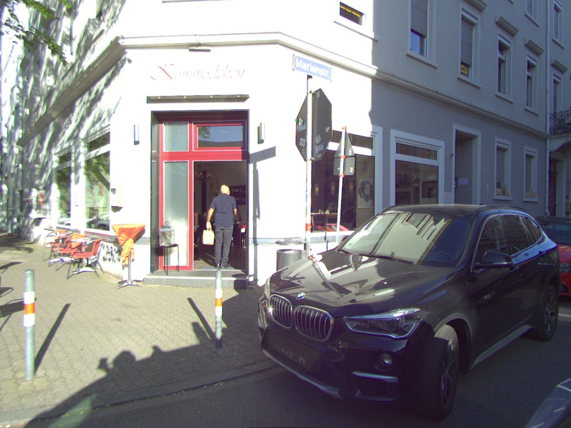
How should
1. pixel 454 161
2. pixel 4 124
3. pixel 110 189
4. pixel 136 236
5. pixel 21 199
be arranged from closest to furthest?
pixel 136 236
pixel 110 189
pixel 454 161
pixel 21 199
pixel 4 124

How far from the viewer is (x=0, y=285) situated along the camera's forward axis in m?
6.40

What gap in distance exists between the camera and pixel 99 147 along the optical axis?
8366 mm

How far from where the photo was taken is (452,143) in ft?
40.6

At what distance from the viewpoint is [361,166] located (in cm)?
899

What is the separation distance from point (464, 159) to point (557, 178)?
8.52m

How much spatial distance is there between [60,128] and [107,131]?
4588mm

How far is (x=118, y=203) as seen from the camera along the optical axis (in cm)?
706

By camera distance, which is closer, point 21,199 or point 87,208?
point 87,208

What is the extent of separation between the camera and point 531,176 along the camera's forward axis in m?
14.6

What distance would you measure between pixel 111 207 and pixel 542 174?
16374mm

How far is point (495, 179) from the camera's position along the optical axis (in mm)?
12237

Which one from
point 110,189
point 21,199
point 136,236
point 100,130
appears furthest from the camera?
point 21,199

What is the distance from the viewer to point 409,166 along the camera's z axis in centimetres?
1192

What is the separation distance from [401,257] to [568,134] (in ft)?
49.0

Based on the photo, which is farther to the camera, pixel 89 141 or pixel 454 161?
pixel 454 161

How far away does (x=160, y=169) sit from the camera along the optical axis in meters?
7.11

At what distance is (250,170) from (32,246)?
1048 cm

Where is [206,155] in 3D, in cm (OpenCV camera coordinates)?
(-158, -113, 711)

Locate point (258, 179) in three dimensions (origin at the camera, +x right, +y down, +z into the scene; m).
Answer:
(-0.51, -0.63, 6.77)

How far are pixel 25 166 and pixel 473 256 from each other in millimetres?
19201

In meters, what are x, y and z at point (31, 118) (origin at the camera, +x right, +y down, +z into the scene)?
(-10.94, -3.99, 15.20)

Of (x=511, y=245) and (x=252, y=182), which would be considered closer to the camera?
(x=511, y=245)
